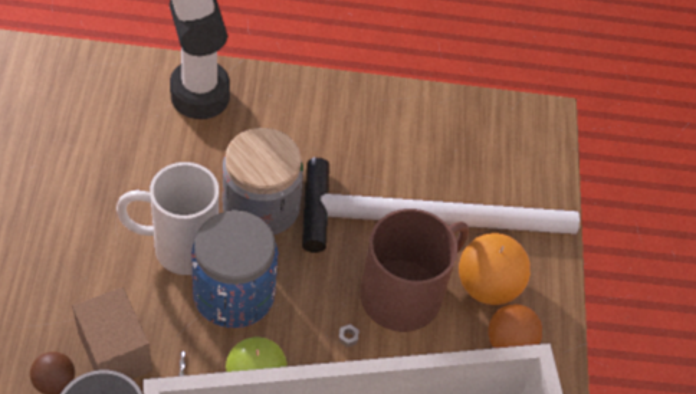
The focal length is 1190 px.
Q: I'd like the distance from the camera to pixel (x=416, y=225).
A: 123.9 centimeters
Q: What's the spatial distance between pixel (x=220, y=82) and pixel (x=515, y=388)?
A: 49.4 centimeters
Q: Depth order question: does pixel (x=273, y=357) come after pixel (x=220, y=82) going away from the camera? Reply YES or NO.
A: NO
Q: Give the depth of pixel (x=226, y=266) relative to the camera.
A: 116.0 centimeters
